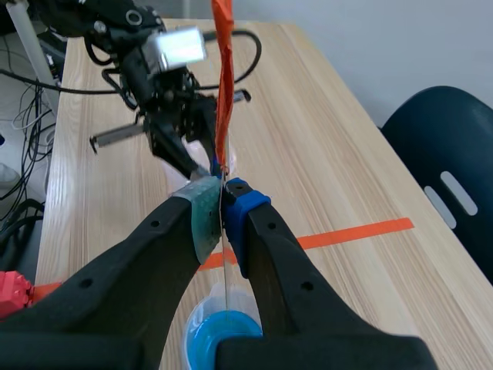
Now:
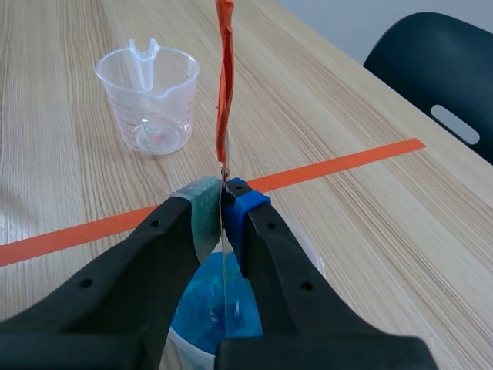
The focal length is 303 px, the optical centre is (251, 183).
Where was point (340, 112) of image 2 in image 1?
[347, 184]
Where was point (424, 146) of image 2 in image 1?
[412, 226]
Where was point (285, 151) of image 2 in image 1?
[294, 219]
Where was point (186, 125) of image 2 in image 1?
hidden
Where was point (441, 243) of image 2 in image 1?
[399, 319]
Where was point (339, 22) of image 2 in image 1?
[376, 63]
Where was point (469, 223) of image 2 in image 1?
[428, 305]
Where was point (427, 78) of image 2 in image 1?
[442, 145]
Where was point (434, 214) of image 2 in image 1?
[401, 293]
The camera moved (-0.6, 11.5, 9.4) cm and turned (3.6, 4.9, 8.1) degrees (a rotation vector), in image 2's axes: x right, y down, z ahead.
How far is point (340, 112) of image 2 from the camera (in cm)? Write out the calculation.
Match in image 1: (347, 184)
Lens distortion: small
Corrected for the turn = (347, 184) rotated by (-3.6, -4.9, -8.1) degrees = (320, 191)
Shift in y = 191 − 112 = 79 px
Pixels from centre = 191 − 183 = 8 px
Depth = (focal length × move down − pixels from centre × move ahead) / shift = (303 × 11.5 − 8 × 9.4) / 79 = (3484.5 − 75.2) / 79 = 3409.3 / 79 = 43.2 cm
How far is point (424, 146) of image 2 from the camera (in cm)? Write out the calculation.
Match in image 1: (412, 226)
Lens distortion: small
Corrected for the turn = (412, 226) rotated by (-3.6, -4.9, -8.1) degrees = (387, 223)
Shift in y = 223 − 146 = 77 px
Pixels from centre = 223 − 183 = 40 px
Depth = (focal length × move down − pixels from centre × move ahead) / shift = (303 × 11.5 − 40 × 9.4) / 77 = (3484.5 − 376) / 77 = 3108.5 / 77 = 40.4 cm
